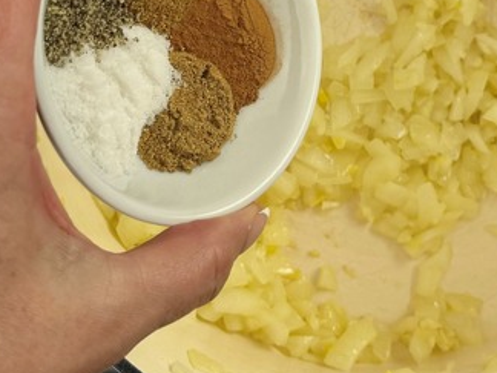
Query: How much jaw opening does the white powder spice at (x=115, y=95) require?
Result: 31 millimeters.
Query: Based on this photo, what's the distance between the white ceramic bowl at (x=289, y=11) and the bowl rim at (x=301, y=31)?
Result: 7 millimeters.
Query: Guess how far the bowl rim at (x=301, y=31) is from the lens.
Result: 424 millimeters.
